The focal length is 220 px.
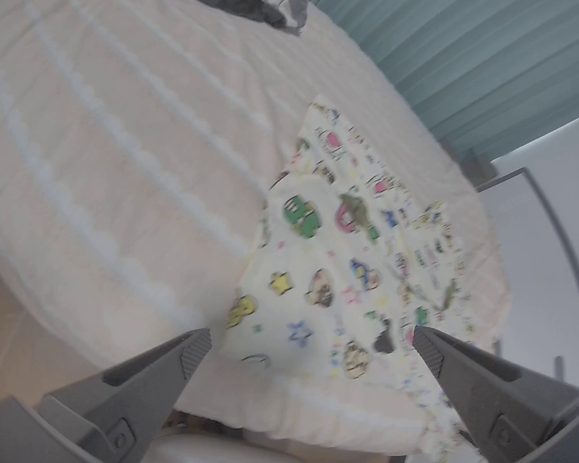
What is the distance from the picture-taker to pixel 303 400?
0.580 ft

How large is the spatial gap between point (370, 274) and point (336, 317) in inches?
3.46

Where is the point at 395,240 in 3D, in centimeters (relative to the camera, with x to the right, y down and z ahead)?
(18.7, 1.6, 35.5)

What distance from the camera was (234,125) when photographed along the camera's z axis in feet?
0.80

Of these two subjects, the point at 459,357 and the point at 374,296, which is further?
the point at 374,296

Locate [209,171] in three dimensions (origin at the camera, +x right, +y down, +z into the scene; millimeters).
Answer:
(-81, -59, 206)

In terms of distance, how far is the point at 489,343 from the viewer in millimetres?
515

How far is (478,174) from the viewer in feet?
3.72

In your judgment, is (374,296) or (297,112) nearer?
(374,296)

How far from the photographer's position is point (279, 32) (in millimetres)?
428

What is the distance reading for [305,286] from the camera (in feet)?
0.70

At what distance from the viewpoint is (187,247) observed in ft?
0.56

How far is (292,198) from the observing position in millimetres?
239

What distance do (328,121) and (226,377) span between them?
0.40 meters

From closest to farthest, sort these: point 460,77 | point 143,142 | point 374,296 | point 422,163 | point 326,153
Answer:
1. point 143,142
2. point 374,296
3. point 326,153
4. point 422,163
5. point 460,77

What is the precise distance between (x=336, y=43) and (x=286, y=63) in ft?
1.72

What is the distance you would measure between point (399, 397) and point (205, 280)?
30.3 centimetres

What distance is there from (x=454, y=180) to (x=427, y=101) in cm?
79.8

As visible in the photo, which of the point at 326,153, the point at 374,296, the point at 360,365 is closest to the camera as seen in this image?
the point at 360,365

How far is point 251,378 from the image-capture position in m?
0.16

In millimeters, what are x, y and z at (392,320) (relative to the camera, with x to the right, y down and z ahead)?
(143, 126, 270)

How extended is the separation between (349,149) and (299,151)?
5.36 inches

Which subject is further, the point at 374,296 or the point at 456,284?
the point at 456,284
